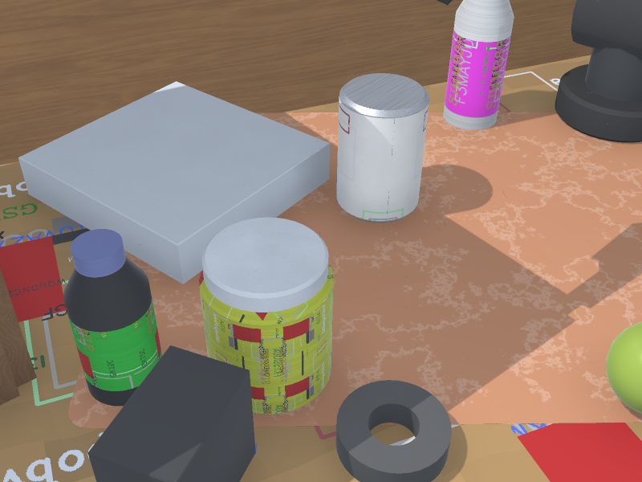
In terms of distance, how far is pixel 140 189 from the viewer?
62.2 cm

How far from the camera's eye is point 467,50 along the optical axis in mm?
735

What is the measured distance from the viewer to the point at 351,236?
640 millimetres

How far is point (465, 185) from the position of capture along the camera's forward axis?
70.2 centimetres

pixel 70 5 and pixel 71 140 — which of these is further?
pixel 70 5

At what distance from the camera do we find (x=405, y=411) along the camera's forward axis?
0.475 m

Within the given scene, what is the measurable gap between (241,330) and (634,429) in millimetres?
262

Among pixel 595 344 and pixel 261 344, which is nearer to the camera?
pixel 261 344

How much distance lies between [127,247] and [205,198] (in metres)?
0.075

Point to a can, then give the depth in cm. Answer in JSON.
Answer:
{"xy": [380, 146], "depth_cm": 60.3}

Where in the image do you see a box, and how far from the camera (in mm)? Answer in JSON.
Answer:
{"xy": [176, 173], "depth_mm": 640}

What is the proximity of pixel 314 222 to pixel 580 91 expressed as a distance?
333mm

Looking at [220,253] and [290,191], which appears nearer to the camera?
[220,253]

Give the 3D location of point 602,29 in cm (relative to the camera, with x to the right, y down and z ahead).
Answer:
(27.3, -20.5, 72.7)

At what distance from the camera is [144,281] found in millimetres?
464

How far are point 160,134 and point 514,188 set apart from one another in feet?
1.092

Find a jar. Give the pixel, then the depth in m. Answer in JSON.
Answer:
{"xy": [270, 308], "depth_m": 0.430}

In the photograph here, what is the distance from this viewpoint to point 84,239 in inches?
17.56

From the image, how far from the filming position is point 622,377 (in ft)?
1.549

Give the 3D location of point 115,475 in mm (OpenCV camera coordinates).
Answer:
(-104, 119, 378)
